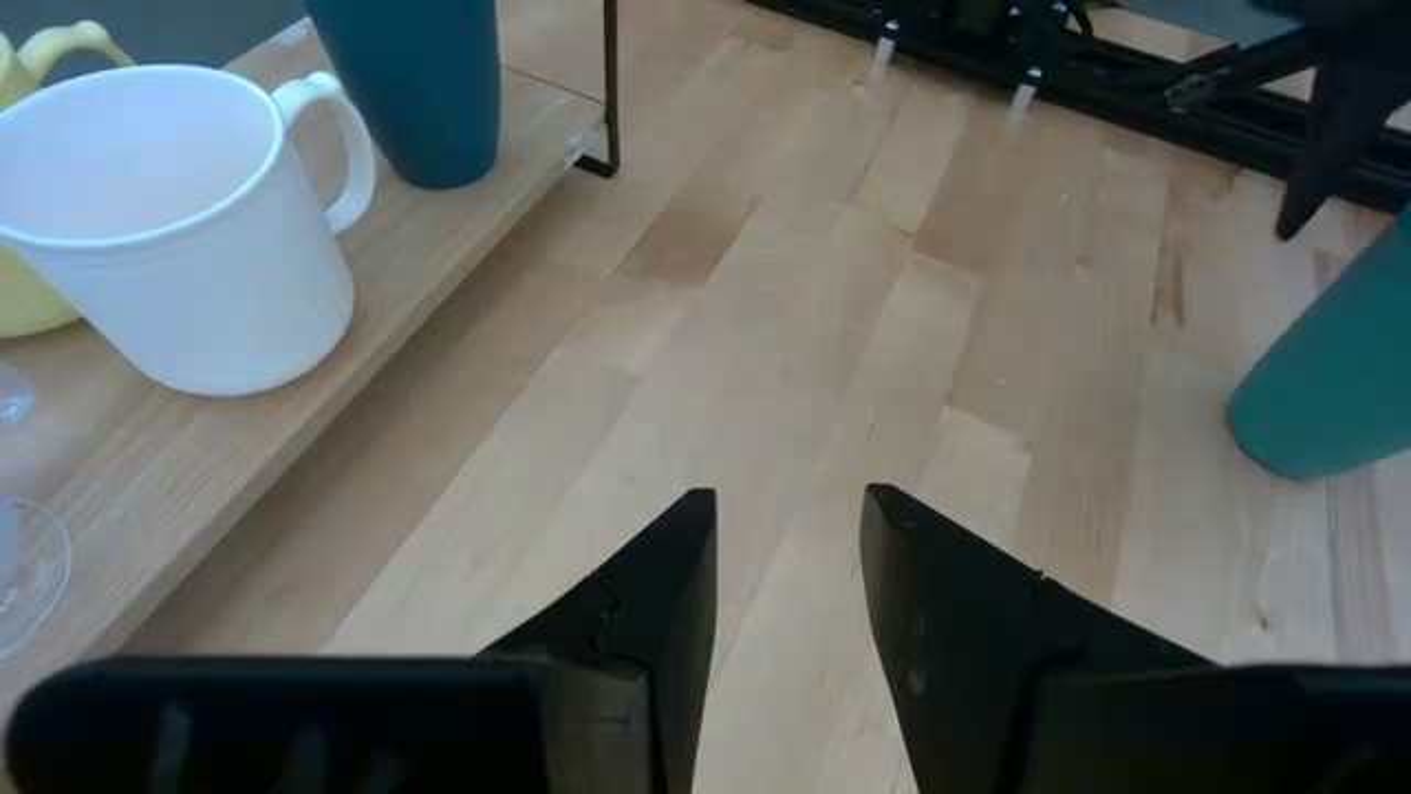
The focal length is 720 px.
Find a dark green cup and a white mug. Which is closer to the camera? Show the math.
Dark green cup: at (1334, 378), depth ≈ 31.1 cm
White mug: at (190, 232), depth ≈ 21.0 cm
Compare the depths: 21.0 < 31.1
Answer: white mug
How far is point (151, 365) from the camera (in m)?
0.26
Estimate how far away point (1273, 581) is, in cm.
33.0
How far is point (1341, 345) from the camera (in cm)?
30.4
